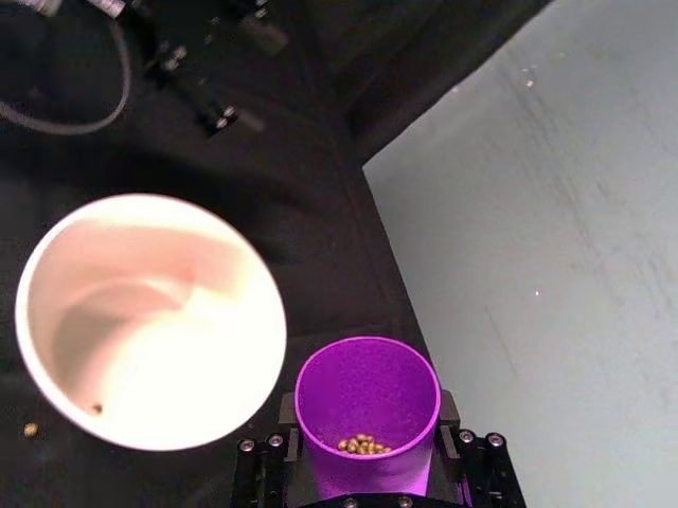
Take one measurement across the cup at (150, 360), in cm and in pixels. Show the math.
True size ≈ 12.8 cm
Edges: (150, 195), (150, 449)
Apparent size = 449 − 195 = 254 px
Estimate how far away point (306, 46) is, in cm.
60.7
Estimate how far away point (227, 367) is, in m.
0.264
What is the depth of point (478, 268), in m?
0.742
